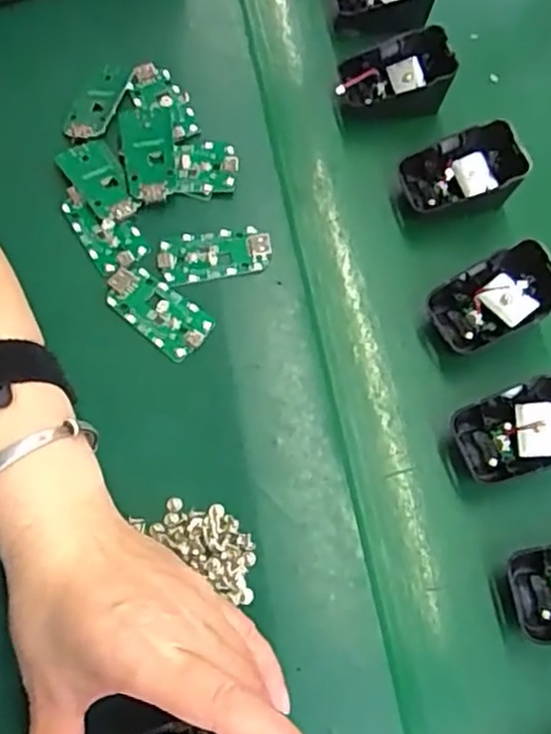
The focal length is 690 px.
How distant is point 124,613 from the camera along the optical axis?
0.246 m

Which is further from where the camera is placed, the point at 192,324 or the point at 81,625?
the point at 192,324

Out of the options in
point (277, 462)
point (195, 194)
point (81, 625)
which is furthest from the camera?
point (195, 194)

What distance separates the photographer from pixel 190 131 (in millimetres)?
439

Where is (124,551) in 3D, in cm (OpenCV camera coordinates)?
(-6.0, 7.4, 27.2)

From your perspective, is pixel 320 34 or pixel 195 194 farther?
pixel 320 34

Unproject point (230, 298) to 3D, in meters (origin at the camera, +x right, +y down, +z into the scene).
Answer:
(-0.025, -0.038, 0.392)

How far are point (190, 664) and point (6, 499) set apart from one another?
9.9 cm

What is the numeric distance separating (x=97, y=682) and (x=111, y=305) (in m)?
0.208

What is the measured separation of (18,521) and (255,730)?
0.394ft

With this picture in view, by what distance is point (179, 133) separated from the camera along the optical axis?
435mm

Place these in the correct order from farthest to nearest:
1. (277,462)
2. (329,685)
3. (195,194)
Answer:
1. (195,194)
2. (277,462)
3. (329,685)

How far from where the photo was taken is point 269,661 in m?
0.290

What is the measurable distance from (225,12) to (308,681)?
0.429 m

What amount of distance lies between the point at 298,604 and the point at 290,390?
11.0 cm

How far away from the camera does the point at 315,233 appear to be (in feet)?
1.351

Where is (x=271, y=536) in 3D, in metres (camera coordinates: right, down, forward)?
(-0.002, 0.083, 0.337)

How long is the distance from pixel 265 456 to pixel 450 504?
101mm

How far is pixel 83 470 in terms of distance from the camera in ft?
0.951

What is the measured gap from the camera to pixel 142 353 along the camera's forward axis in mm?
380

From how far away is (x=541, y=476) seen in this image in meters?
0.371

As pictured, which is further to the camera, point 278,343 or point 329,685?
point 278,343

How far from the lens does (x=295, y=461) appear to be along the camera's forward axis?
13.91 inches
